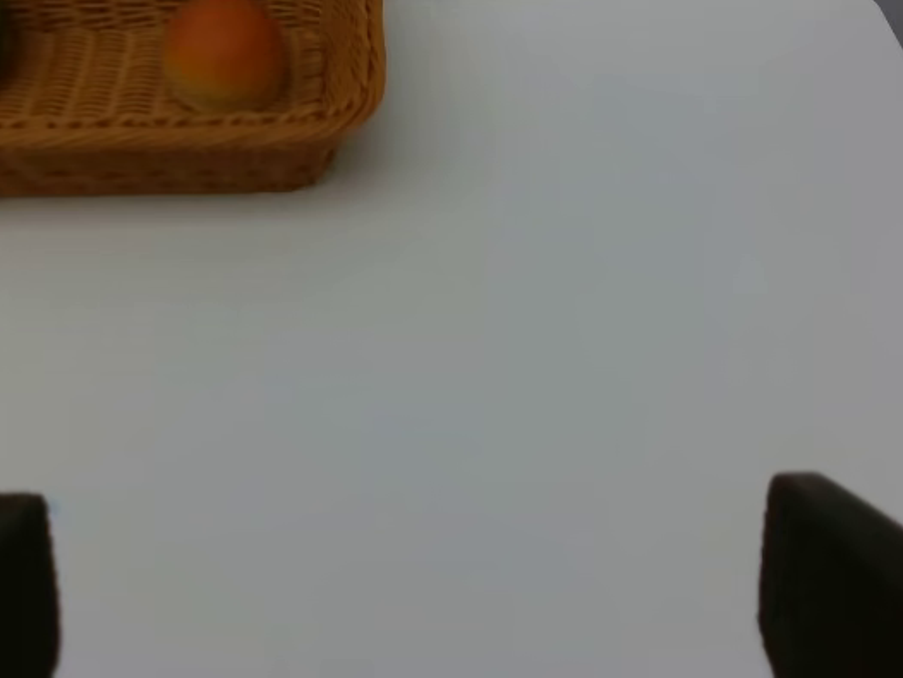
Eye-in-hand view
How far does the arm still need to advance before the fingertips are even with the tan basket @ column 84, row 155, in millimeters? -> 390 mm
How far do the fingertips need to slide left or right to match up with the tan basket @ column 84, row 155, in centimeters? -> left 14.4 cm
